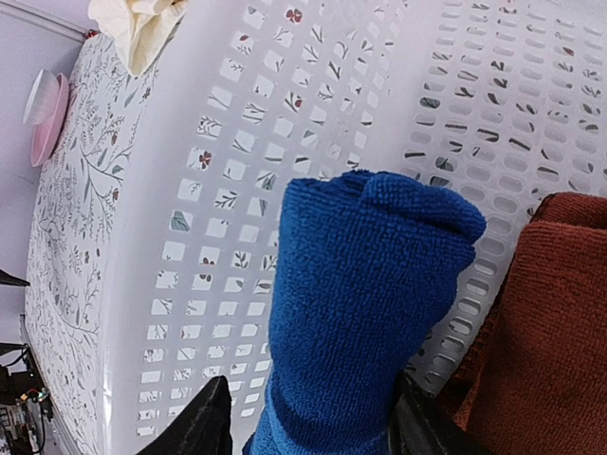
Query: If the gripper moves 3 inches forward, will its fingertips overshoot the white basket near <190, 190>? (Y/N)
Result: Y
Query: Is the dark red roll near <550, 313> more than 1 inch from the gripper's fingertips in a straight line? (Y/N)
Result: Y
Query: Is the dark red roll near <550, 313> found to the left or right of the white basket near <190, 190> in this wrist-cam image?
Result: right
Query: Imagine someone sliding the white basket near <190, 190> over to the royal blue towel near <370, 303>. Right or left, in the image?
Result: right
